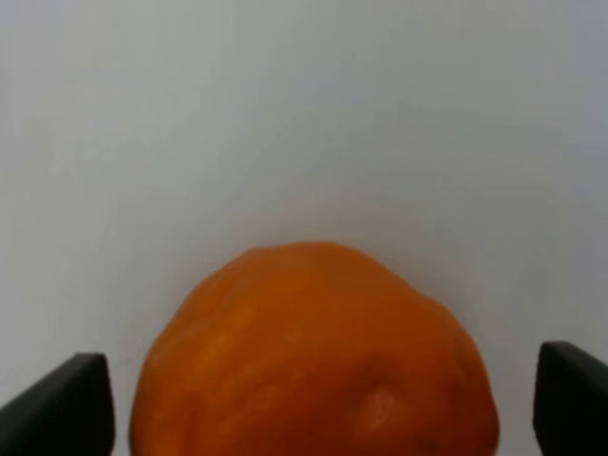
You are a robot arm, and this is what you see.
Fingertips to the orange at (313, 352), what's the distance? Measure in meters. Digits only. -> 0.027
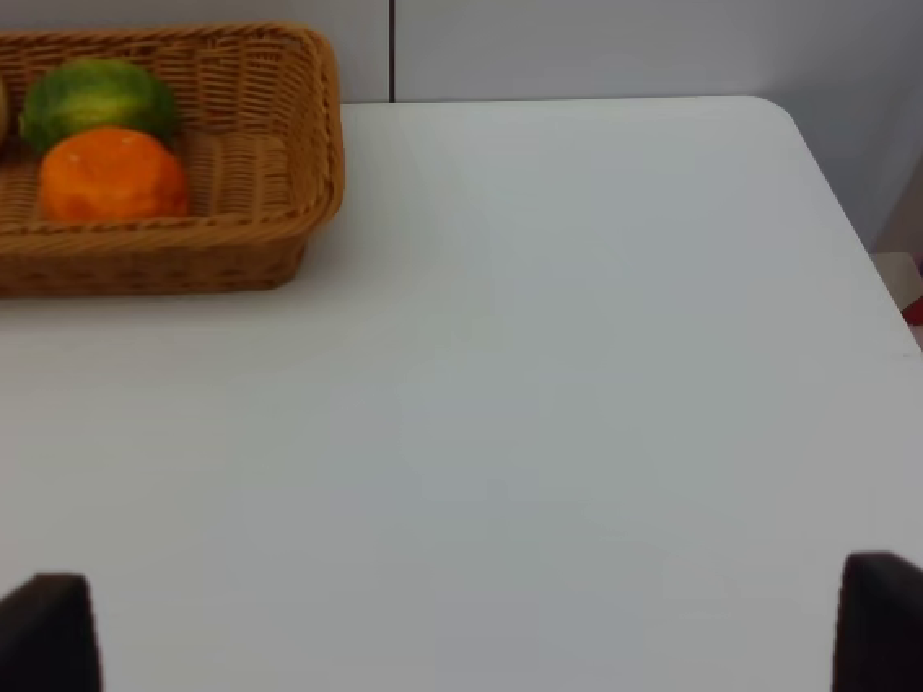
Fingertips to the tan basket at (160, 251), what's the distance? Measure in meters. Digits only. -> 0.392
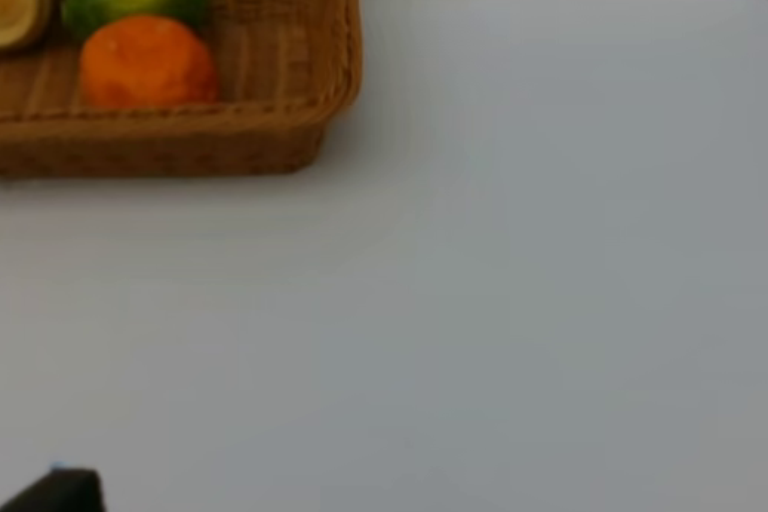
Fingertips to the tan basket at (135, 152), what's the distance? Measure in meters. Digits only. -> 0.424
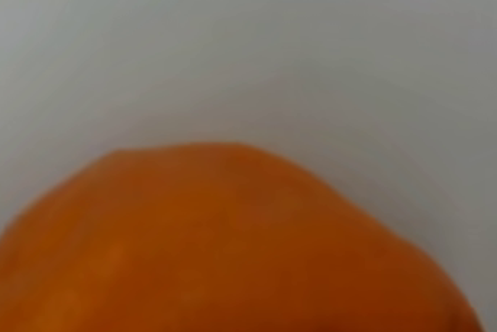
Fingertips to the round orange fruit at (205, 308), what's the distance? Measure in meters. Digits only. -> 0.031
